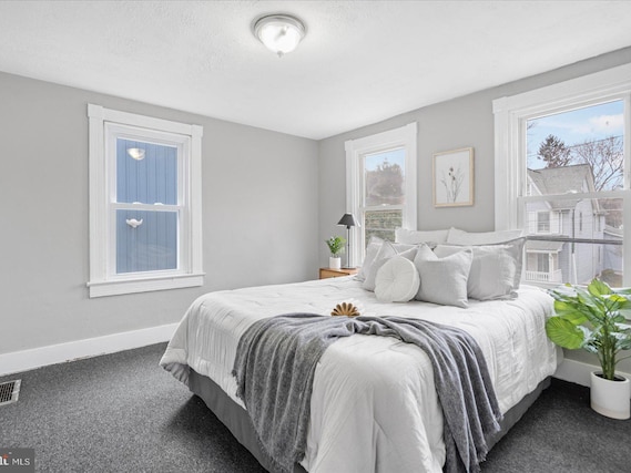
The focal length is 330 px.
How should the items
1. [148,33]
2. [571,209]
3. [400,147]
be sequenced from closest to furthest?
[148,33] < [571,209] < [400,147]

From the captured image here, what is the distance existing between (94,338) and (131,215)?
4.10 feet

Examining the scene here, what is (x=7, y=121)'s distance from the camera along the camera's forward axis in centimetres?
275

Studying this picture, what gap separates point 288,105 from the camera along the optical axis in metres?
3.51

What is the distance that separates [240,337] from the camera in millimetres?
1782

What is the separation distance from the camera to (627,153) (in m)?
2.43

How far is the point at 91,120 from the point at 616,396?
465 cm

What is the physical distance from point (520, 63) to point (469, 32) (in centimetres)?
71

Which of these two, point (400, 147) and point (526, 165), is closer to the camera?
point (526, 165)

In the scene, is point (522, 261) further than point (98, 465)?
Yes

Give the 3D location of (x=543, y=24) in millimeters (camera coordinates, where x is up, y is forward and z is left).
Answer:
(1349, 2120, -1453)

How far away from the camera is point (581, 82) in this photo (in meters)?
2.57

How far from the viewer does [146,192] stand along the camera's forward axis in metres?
3.55

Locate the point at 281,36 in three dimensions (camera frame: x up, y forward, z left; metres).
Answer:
(1.29, 2.12, 0.22)

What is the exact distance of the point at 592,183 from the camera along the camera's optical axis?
2.60 metres

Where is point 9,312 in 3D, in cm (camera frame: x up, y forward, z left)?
(-65, 278, 259)

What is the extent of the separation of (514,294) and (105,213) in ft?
11.9

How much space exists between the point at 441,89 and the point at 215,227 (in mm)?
2806

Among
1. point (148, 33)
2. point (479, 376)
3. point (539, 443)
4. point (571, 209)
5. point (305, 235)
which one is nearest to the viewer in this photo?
point (479, 376)

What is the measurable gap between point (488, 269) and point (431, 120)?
185 centimetres

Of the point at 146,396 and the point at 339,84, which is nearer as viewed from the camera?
the point at 146,396

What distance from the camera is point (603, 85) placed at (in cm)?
247

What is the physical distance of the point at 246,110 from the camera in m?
3.65
